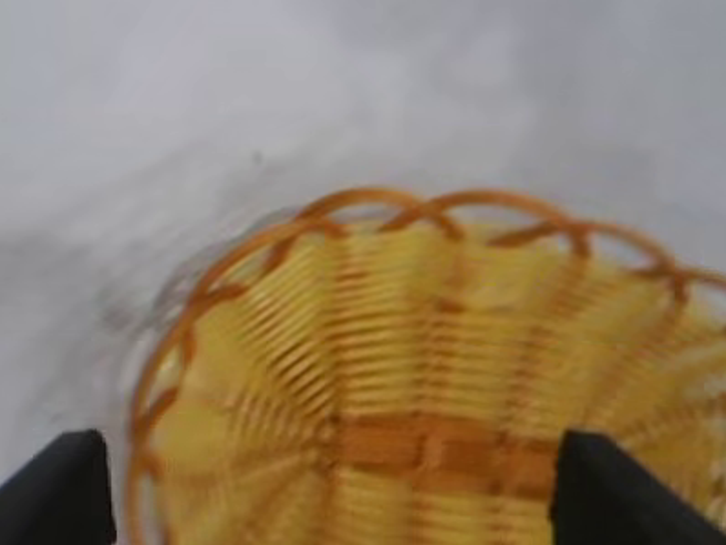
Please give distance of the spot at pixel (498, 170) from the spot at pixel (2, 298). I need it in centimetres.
Approx. 13.4 cm.
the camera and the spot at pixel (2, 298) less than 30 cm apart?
Yep.
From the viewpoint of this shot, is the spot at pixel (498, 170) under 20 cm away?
Nope.
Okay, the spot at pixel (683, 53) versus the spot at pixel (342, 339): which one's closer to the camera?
The spot at pixel (342, 339).
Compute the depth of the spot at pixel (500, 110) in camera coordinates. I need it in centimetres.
Approx. 26.3 cm.
